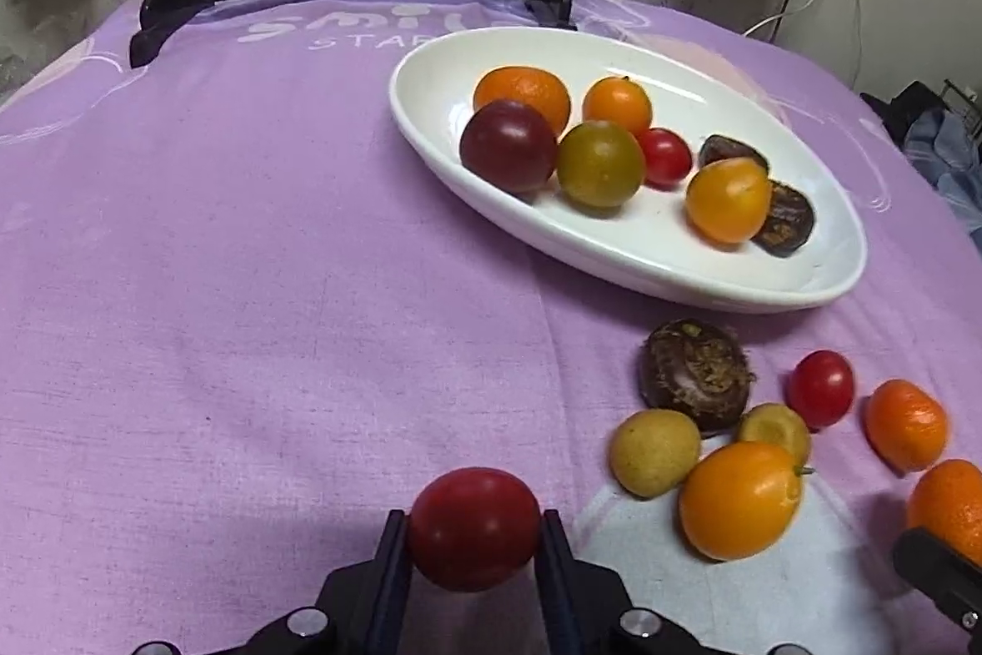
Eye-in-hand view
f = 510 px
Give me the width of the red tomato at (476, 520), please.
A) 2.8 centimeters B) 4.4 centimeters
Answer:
A
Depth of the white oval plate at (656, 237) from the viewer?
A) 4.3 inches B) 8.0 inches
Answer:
B
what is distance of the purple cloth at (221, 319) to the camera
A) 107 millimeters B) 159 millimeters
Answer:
B
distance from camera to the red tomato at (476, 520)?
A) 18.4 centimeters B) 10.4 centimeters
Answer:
B
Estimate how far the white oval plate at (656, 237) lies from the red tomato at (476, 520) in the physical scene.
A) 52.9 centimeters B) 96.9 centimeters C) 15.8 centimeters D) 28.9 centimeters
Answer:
C
